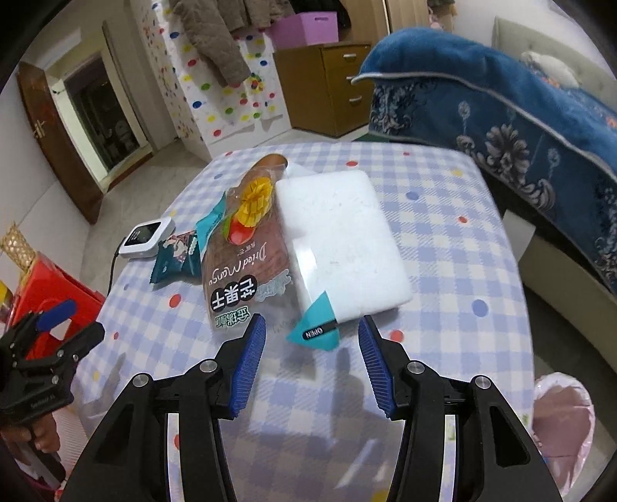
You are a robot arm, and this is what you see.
Operator: Compute the depth of the surface at <482, 233> in camera coordinates. Tell me briefly.
Robot: Around 186 mm.
Operator: camera to the surface at <345, 284> distance pls
Tell me briefly.
Robot: Looks like 134 mm.
Operator: How far is the surface at <379, 362> located from the surface at <482, 233>? Answer in a sentence.
Robot: My estimate is 185 mm.
Operator: Please compare the surface at <230, 278> and the surface at <319, 438> and say which is nearer to the camera. Answer in a sentence.
Robot: The surface at <319, 438> is closest.
